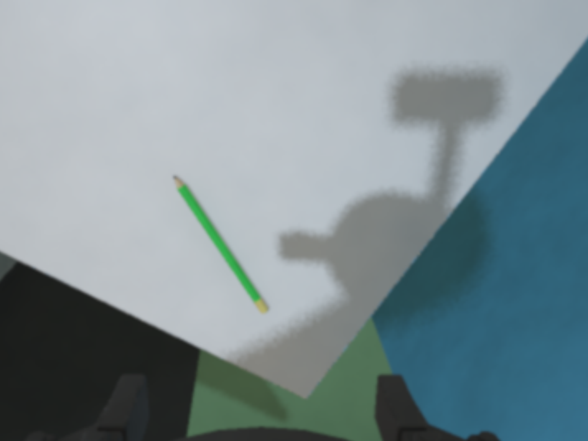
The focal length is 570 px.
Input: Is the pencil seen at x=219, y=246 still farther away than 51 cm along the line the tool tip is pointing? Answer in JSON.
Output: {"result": false}
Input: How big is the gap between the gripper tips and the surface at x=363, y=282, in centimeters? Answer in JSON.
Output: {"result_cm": 29.0}
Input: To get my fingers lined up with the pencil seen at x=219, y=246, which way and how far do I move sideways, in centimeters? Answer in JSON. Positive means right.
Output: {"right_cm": -3.2}
